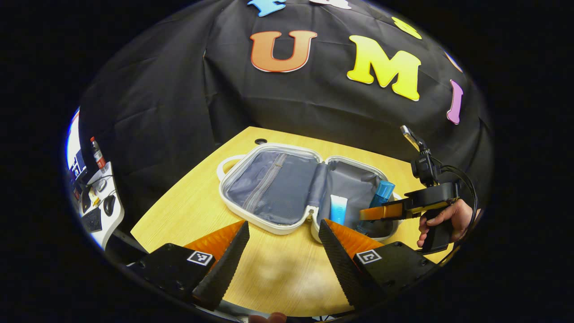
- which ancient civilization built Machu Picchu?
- the Inca
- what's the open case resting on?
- a light wooden table
- From this vantage point, how far off is the white-and-blue tube at x=338, y=210, in inches? Roughly is fine. Return JSON.
- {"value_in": 12}
- the blue bottle at x=383, y=191 further from lens than the wooden table at x=193, y=197
Return JSON.
- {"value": false}
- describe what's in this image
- A fisheye view of two gripper fingers in front of an open zip case on a wooden table, with a hand holding another gripper at right and colorful letters on a black curtain behind.
- need distance the blue bottle at x=383, y=191 to the wooden table at x=193, y=197
In inches, please. Roughly is fine. Return JSON.
- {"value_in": 17}
